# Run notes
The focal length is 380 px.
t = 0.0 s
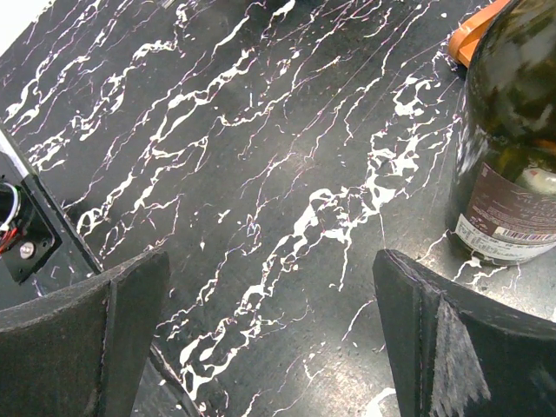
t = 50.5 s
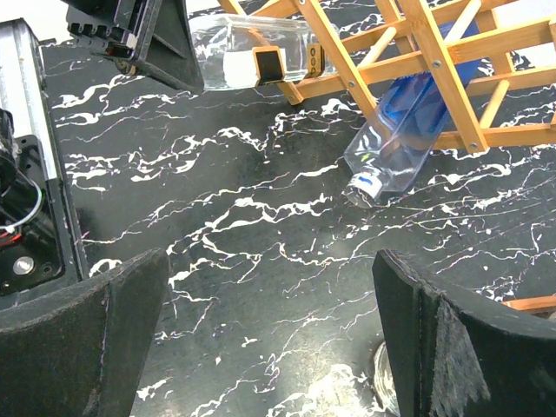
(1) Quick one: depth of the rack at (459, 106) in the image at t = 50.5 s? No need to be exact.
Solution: Approximately 349 millimetres.
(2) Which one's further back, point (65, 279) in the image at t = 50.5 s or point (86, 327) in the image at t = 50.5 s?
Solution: Point (65, 279) in the image at t = 50.5 s.
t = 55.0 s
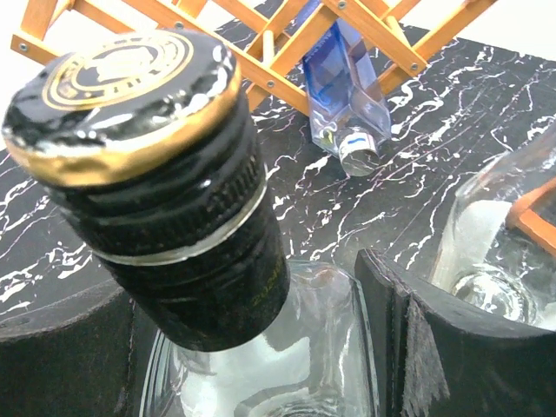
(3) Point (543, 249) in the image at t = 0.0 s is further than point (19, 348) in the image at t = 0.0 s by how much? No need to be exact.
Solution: Approximately 147 millimetres.
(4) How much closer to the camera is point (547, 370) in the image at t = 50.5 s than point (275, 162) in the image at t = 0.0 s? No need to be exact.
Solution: 313 millimetres.
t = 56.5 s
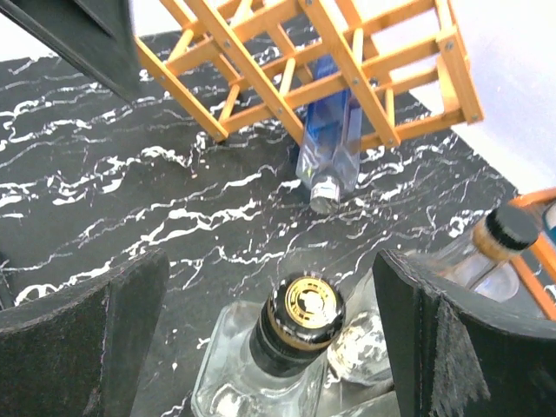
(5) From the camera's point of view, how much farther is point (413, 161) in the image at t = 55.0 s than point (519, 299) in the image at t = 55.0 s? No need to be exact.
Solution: Approximately 231 millimetres.
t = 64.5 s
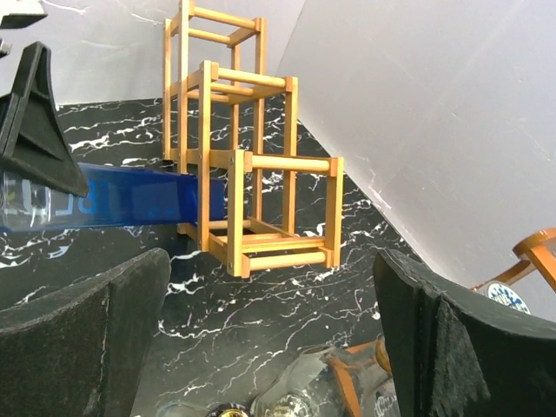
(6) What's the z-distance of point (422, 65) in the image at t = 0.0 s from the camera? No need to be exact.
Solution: Approximately 341 millimetres.
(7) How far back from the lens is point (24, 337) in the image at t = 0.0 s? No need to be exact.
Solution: Approximately 67 millimetres.
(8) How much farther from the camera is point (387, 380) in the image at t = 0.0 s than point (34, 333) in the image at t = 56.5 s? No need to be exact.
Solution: 205 millimetres.
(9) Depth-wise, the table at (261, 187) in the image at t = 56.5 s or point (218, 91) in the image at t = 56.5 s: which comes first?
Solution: The table at (261, 187) in the image at t = 56.5 s.
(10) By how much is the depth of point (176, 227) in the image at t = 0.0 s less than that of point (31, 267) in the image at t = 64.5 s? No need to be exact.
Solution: 77 millimetres.
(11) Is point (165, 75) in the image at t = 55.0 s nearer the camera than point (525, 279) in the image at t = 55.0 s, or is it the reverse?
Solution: Point (165, 75) in the image at t = 55.0 s.
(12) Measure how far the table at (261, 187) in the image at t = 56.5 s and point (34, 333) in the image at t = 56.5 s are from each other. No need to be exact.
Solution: Approximately 452 millimetres.
